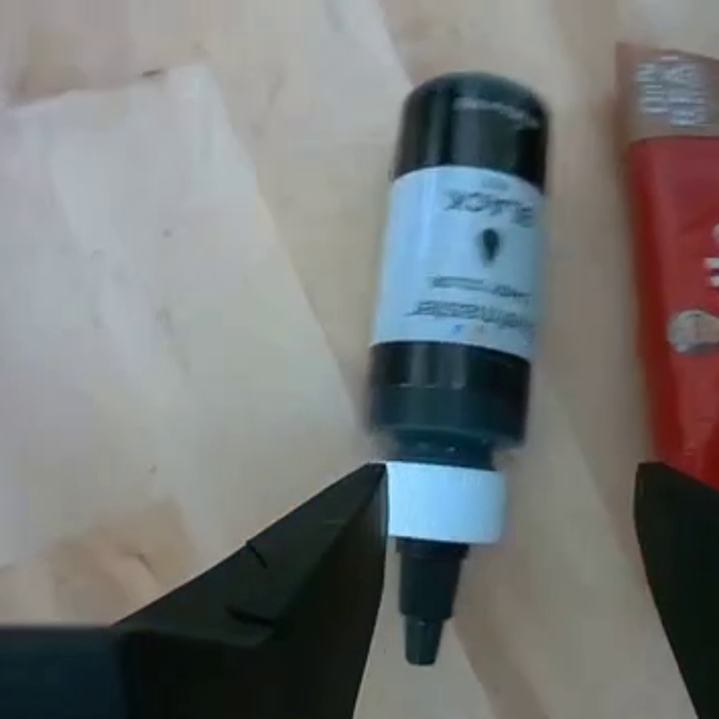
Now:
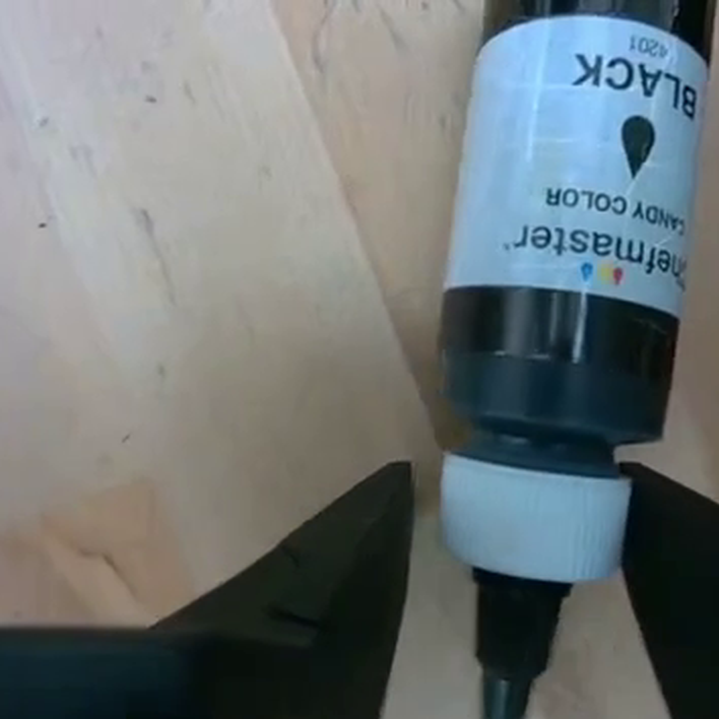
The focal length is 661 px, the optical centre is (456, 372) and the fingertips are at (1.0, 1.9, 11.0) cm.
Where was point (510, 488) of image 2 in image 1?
[418, 477]
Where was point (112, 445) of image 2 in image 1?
[143, 475]
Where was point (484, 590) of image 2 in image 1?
[404, 557]
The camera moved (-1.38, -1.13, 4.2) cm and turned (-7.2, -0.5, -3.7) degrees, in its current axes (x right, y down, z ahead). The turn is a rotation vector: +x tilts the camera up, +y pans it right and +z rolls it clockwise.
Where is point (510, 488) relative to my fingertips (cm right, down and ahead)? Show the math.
Match in image 1: (418, 477)
Lens distortion: small
Without the rotation = (418, 477) rotated by (7.2, 0.5, 3.7) degrees = (420, 391)
Disparity in y = 391 - 488 = -97 px
Pixels from centre = 391 - 372 = 19 px
Depth = (focal length * move down - pixels from centre * move ahead) / disparity = (661 * (-1.13) - 19 * 4.2) / (-97) = (-746.93 - 79.8) / (-97) = -826.73 / (-97) = 8.5 cm
Right of the camera = (x - centre x) * depth / focal length = (510 - 456) * 8.5 / 661 = 0.7 cm
Down from the camera = (y - centre y) * depth / focal length = (488 - 372) * 8.5 / 661 = 1.5 cm
From the fingertips = (right, down, depth) - fingertips = (0.7, 1.5, 8.5) - (1.0, 1.9, 11.0) = (-0.3, -0.4, -2.5) cm
Between the fingers? maybe
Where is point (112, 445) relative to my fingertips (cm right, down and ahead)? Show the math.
Match in image 1: (143, 475)
Lens distortion: small
Without the rotation = (143, 475) rotated by (7.2, 0.5, 3.7) degrees = (150, 371)
Disparity in y = 371 - 445 = -74 px
Pixels from centre = 371 - 372 = -1 px
Depth = (focal length * move down - pixels from centre * move ahead) / disparity = (661 * (-1.13) - (-1) * 4.2) / (-74) = (-746.93 - (-4.2)) / (-74) = -742.73 / (-74) = 10.0 cm
Right of the camera = (x - centre x) * depth / focal length = (112 - 456) * 10.0 / 661 = -5.2 cm
Down from the camera = (y - centre y) * depth / focal length = (445 - 372) * 10.0 / 661 = 1.1 cm
From the fingertips = (right, down, depth) - fingertips = (-5.2, 1.1, 10.0) - (1.0, 1.9, 11.0) = (-6.2, -0.8, -1.0) cm
Between the fingers? no
